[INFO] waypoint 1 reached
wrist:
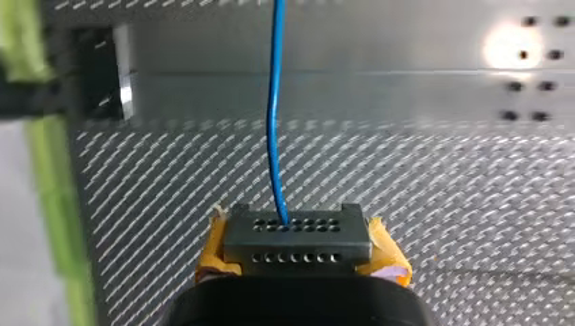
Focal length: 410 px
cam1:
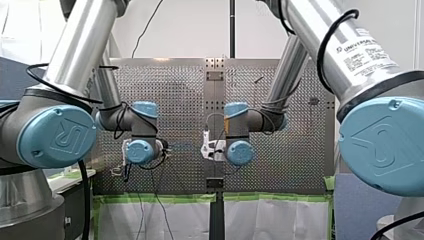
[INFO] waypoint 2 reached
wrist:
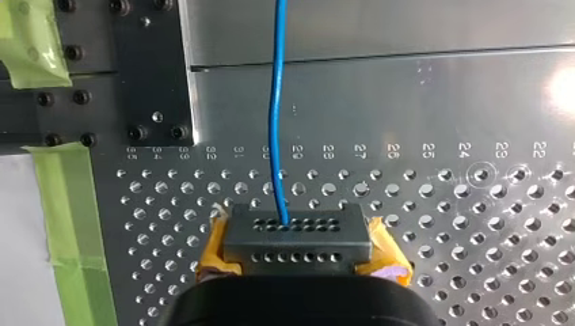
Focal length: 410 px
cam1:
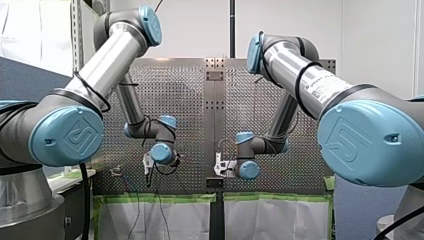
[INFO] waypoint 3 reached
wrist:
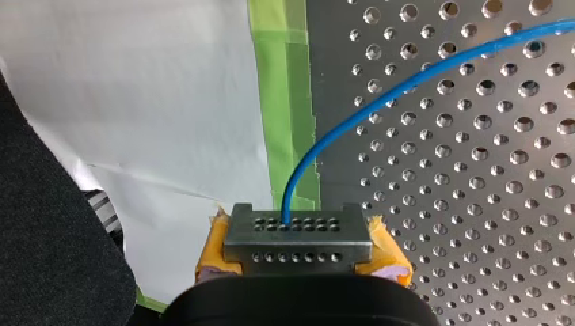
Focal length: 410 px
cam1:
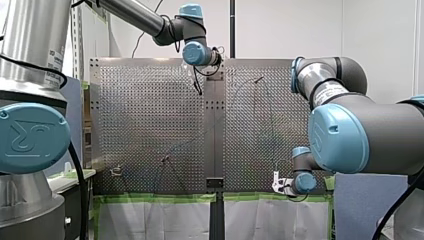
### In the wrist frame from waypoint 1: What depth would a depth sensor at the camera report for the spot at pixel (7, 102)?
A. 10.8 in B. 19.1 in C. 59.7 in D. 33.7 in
B. 19.1 in

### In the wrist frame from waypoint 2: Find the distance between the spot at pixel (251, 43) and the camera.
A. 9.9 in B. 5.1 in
A. 9.9 in

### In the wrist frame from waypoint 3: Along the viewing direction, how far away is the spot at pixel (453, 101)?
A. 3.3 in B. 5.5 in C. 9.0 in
C. 9.0 in

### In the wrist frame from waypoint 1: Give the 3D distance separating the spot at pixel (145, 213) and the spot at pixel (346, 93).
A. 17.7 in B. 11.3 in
B. 11.3 in

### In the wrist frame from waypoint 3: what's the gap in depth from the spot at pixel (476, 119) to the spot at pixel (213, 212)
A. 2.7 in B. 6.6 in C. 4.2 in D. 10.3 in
B. 6.6 in

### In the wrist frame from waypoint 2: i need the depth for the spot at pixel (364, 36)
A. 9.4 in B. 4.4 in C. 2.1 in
A. 9.4 in

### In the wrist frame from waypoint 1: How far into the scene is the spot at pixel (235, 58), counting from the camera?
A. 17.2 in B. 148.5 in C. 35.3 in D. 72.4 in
A. 17.2 in

